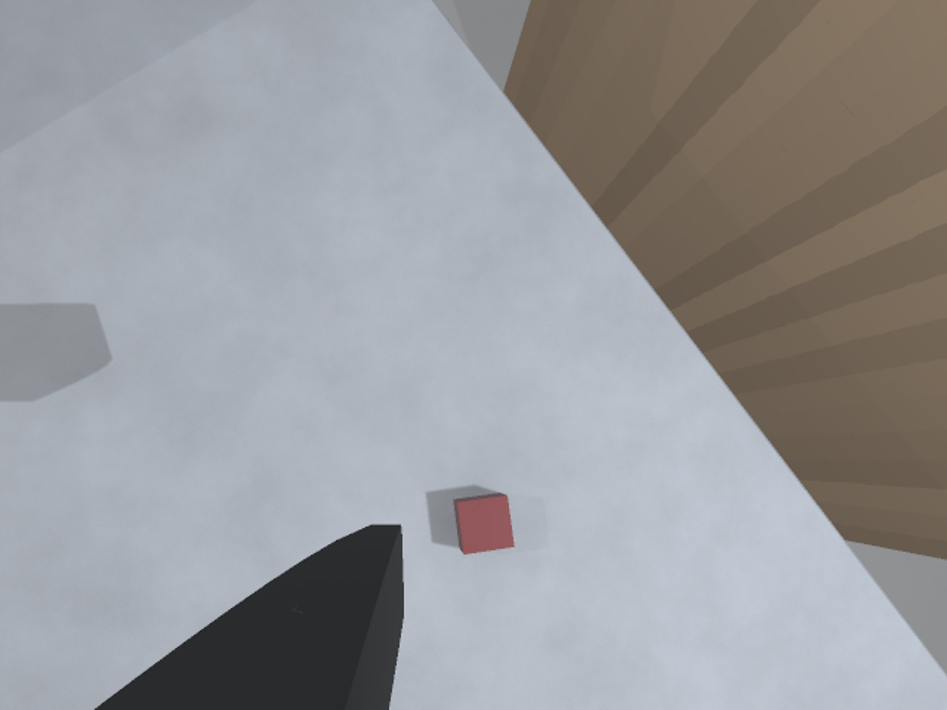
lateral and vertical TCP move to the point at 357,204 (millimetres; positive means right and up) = -119, +32
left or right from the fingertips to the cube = left
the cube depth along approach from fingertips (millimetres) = 258
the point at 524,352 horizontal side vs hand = left
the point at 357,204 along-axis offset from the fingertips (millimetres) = 354
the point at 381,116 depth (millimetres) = 466
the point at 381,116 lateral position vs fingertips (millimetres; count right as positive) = -106
